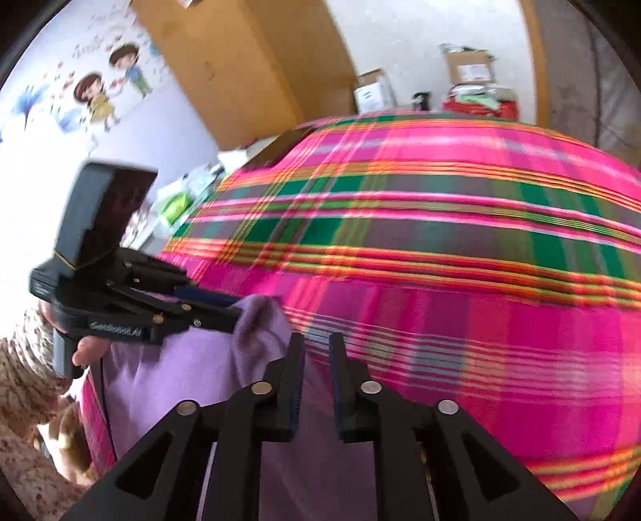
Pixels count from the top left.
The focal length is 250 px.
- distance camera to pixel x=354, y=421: 6.8 cm
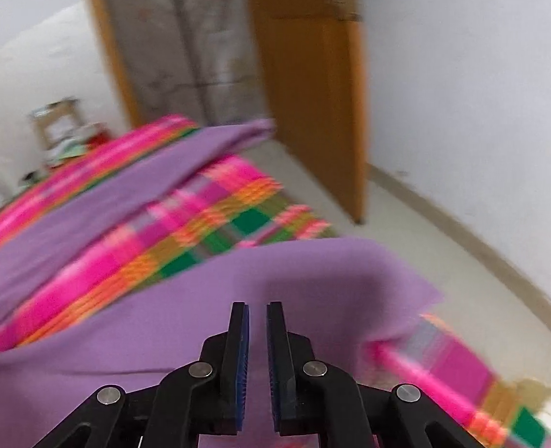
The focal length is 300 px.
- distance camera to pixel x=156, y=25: 128.0 cm
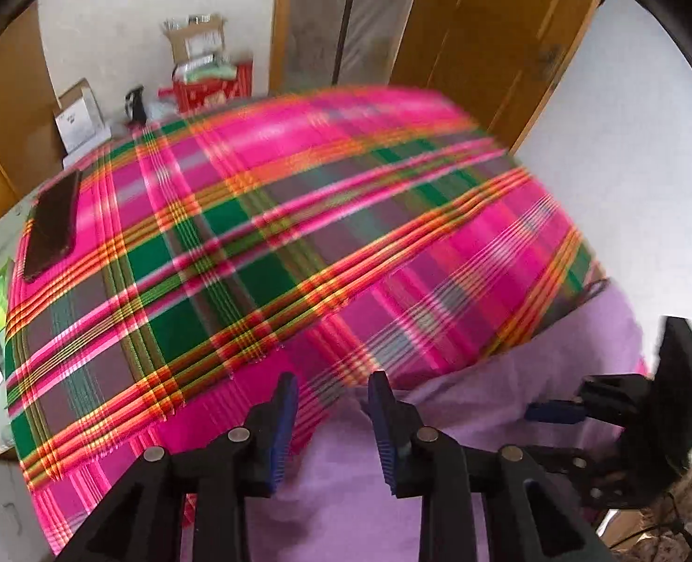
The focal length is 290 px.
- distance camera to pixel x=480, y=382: 17.0 cm
